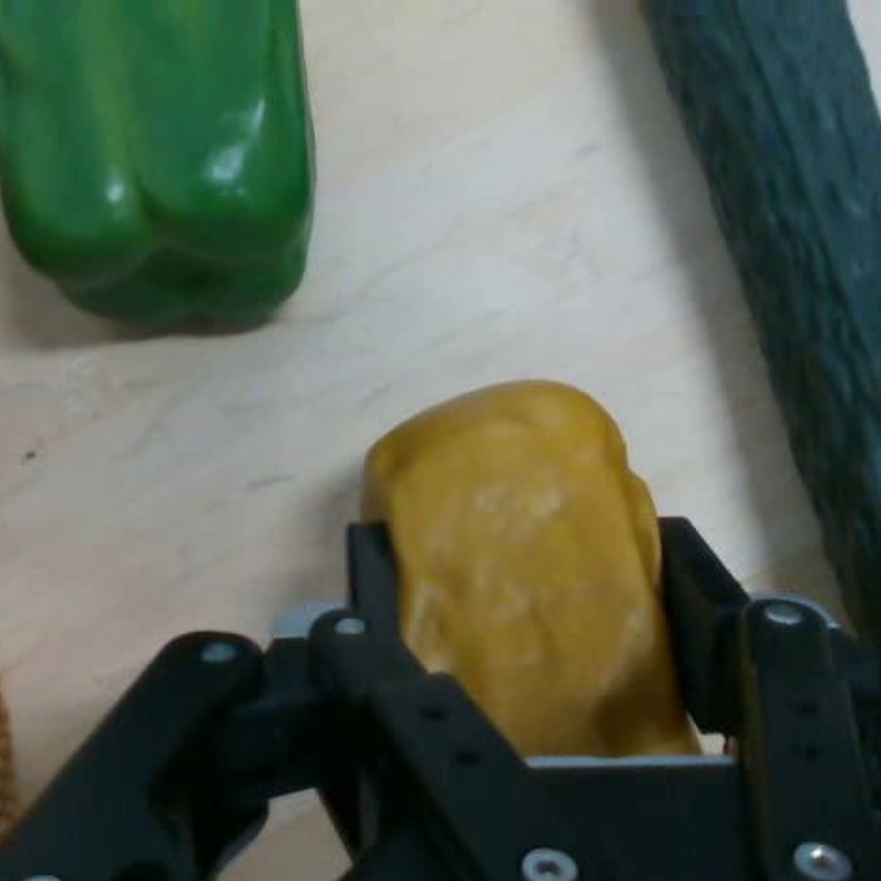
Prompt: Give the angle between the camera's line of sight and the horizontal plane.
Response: approx. 72°

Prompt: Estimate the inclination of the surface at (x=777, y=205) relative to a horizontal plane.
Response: approx. 49°

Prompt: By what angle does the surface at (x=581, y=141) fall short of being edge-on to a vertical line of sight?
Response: approx. 90°

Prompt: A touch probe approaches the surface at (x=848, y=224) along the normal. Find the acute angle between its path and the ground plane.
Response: approx. 82°

